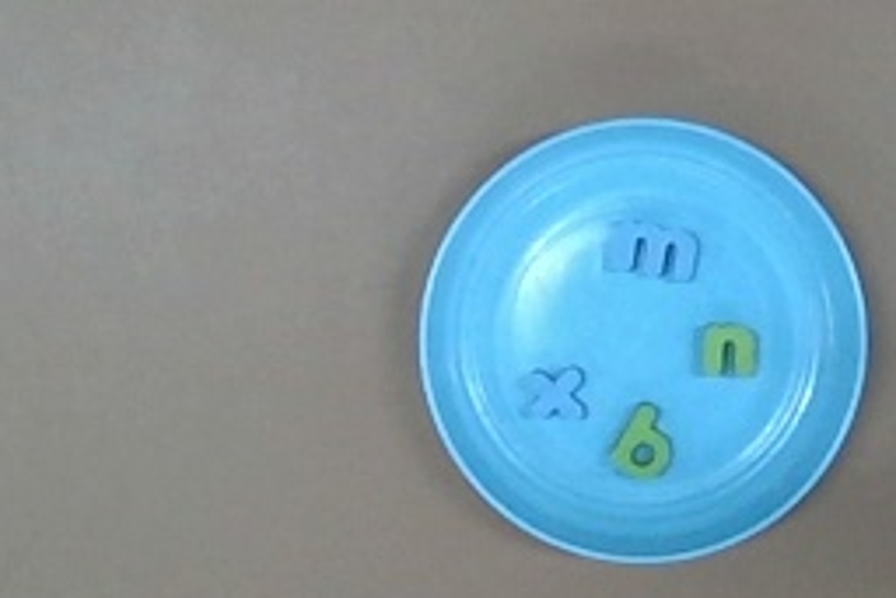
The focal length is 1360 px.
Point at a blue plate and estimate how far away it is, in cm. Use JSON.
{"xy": [642, 309], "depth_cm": 62.7}
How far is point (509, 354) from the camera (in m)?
0.63
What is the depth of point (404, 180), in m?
0.63
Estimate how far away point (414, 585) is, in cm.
63.5
